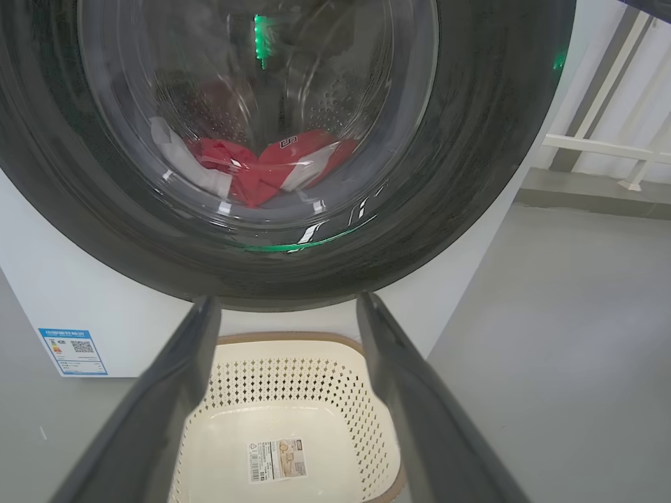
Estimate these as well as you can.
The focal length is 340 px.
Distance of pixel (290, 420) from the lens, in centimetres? 50.6 cm
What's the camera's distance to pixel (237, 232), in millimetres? 379 mm
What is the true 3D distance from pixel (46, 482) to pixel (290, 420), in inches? 12.6 in
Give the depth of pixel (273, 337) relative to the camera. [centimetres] 47.0 cm
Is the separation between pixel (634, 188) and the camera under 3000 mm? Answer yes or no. yes
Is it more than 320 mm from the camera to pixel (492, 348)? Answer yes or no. yes
